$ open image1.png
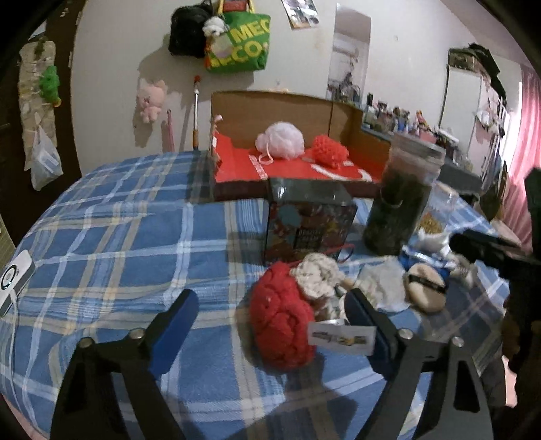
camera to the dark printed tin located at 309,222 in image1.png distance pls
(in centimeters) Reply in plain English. Looks like 15.2 cm.
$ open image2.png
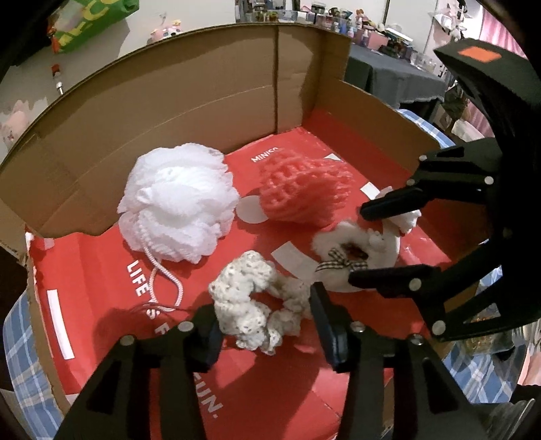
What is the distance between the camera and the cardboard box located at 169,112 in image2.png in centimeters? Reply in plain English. I'd estimate 13.3 cm.
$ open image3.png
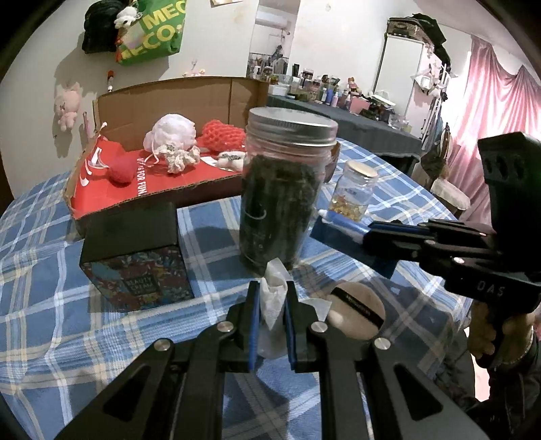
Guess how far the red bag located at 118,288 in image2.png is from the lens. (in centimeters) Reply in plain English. Somewhere near 13.9 cm.
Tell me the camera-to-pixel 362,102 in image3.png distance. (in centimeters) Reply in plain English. I'd say 122.1 cm.
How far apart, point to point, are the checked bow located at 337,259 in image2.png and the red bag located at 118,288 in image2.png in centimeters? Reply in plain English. Around 18.1 cm.
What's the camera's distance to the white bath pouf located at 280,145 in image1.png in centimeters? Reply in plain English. I'd say 37.1 cm.
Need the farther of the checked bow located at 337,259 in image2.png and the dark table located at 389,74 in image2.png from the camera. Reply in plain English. The dark table, it's more distant.
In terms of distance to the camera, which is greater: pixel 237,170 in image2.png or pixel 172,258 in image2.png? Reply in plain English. It's pixel 237,170 in image2.png.
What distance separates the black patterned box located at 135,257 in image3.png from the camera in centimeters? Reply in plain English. I'd say 9.7 cm.
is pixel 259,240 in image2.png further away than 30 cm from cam No
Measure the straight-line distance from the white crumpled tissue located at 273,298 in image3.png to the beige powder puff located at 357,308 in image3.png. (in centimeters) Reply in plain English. Around 8.5 cm, point to point.
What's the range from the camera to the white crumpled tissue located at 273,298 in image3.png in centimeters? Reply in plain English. 10.7 cm from the camera.
